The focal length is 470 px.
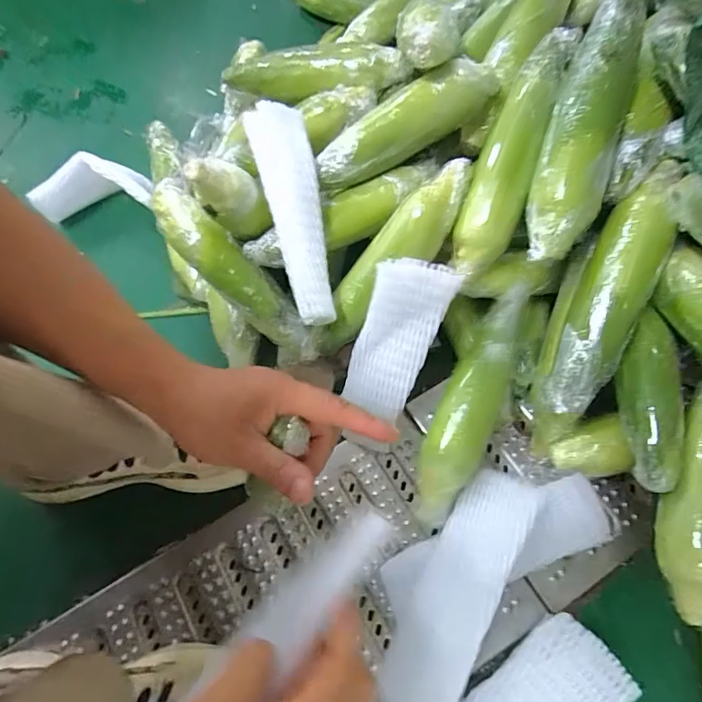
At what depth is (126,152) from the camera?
29.12 inches

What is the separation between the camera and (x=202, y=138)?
0.415m

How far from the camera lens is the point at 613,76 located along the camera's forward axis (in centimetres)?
38.1

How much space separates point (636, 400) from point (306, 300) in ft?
1.047

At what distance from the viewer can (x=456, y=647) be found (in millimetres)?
359

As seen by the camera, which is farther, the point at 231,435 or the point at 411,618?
the point at 411,618

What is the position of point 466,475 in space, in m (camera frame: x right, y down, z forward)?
(0.111, 0.119, 0.452)

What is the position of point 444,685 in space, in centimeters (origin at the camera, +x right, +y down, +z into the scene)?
(6.9, 24.7, 34.9)

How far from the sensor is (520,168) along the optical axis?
416mm

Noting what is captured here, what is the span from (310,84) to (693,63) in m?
0.382

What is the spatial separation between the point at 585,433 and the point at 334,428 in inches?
10.87

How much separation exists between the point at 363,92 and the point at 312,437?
37.8cm

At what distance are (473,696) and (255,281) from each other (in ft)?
1.406

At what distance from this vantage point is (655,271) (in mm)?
406

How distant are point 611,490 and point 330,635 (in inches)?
13.62

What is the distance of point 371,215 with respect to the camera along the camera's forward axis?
0.483m

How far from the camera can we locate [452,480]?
444 millimetres

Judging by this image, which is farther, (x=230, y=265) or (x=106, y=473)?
(x=230, y=265)

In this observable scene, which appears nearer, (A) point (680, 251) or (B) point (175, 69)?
(A) point (680, 251)

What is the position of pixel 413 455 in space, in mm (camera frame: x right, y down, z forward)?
(68, 114, 516)

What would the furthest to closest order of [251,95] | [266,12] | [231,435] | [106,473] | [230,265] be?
[266,12] → [251,95] → [230,265] → [106,473] → [231,435]

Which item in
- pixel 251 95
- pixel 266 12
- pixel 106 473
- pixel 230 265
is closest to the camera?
pixel 106 473

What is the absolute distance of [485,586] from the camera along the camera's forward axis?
1.266ft
